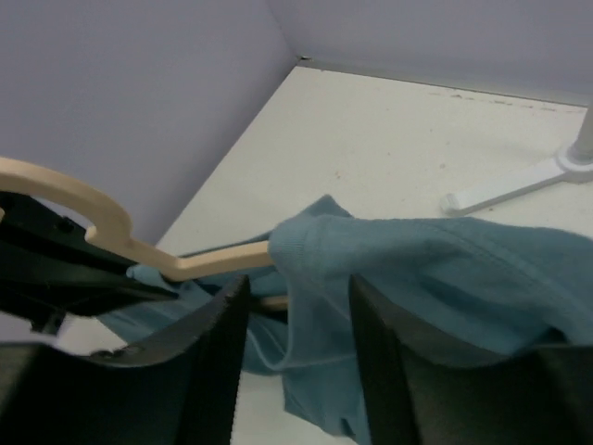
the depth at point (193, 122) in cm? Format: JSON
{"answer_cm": 80.7}
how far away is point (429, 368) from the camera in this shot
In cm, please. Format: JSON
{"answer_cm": 5.8}
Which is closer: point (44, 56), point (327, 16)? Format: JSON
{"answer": "point (44, 56)"}
